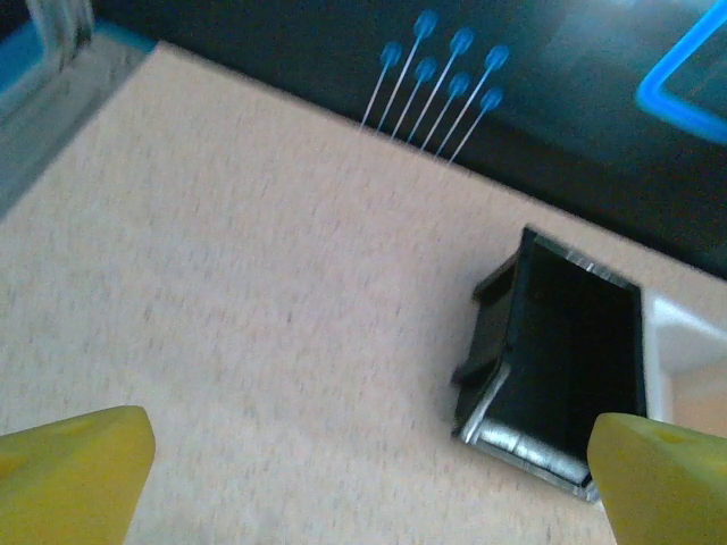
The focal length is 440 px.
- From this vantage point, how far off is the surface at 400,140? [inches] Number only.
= 19.9
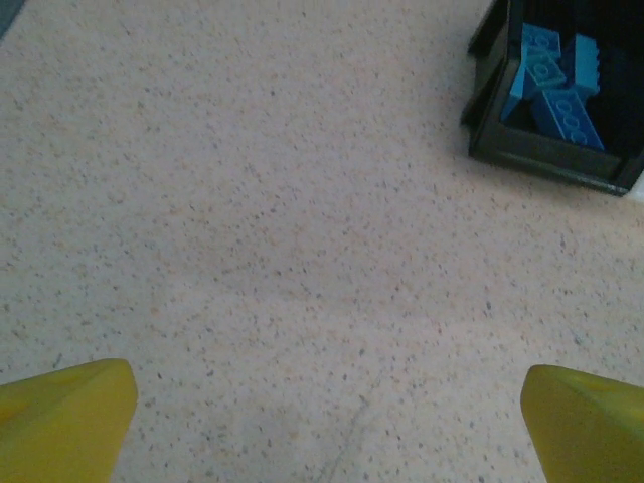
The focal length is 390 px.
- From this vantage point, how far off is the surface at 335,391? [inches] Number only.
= 9.1
